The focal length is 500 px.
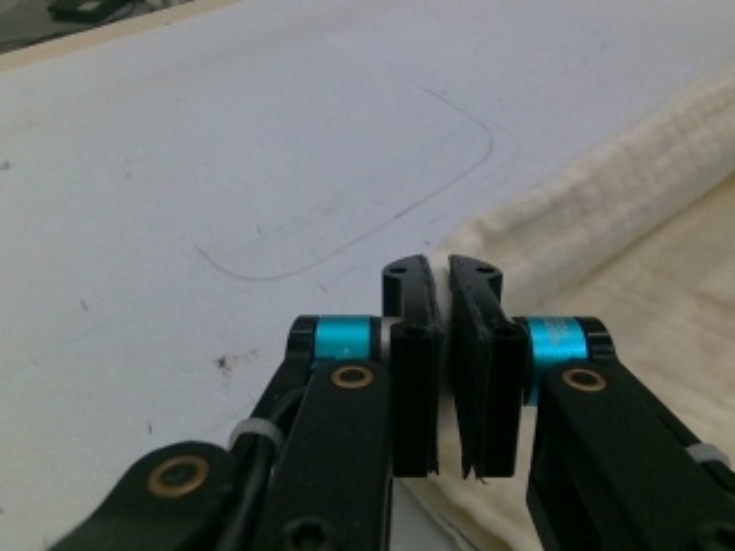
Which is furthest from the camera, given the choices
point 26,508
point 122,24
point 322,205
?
point 122,24

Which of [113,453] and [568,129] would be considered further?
[568,129]

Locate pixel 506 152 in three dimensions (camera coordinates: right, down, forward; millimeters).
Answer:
(64, -57, 228)

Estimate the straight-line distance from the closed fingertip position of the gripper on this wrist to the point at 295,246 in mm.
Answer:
90

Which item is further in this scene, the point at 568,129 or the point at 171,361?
the point at 568,129

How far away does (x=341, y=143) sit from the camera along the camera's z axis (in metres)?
0.234

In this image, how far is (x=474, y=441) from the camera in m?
0.080

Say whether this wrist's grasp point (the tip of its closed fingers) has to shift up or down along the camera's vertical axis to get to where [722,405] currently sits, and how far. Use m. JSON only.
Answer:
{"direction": "down", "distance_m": 0.030}

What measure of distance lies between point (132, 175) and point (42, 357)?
0.092 m

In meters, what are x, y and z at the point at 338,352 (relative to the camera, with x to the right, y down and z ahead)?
(-0.005, 0.013, 0.082)

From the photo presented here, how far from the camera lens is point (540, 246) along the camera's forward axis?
14.5 centimetres

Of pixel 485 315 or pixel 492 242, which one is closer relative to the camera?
pixel 485 315

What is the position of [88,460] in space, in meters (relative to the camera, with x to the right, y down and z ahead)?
(-0.076, 0.051, 0.139)

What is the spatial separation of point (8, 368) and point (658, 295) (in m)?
0.211

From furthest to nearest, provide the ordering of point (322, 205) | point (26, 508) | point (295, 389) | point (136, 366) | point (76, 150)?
1. point (76, 150)
2. point (322, 205)
3. point (136, 366)
4. point (26, 508)
5. point (295, 389)

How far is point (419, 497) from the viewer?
11.7 centimetres

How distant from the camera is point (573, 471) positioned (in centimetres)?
5.9

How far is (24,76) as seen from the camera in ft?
0.920

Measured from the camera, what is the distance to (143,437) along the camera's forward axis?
0.143 m

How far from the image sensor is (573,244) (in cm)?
14.8

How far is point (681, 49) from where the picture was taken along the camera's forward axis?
29.4 cm

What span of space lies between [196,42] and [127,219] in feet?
0.516

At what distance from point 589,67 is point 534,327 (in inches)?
10.13

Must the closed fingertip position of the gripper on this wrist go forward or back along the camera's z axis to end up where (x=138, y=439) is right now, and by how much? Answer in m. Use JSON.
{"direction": "forward", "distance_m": 0.029}

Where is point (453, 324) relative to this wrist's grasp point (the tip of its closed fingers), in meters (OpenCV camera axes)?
(0.002, 0.002, -0.020)

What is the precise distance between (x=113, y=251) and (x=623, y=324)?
18.3 centimetres

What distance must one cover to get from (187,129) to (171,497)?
22.2 centimetres
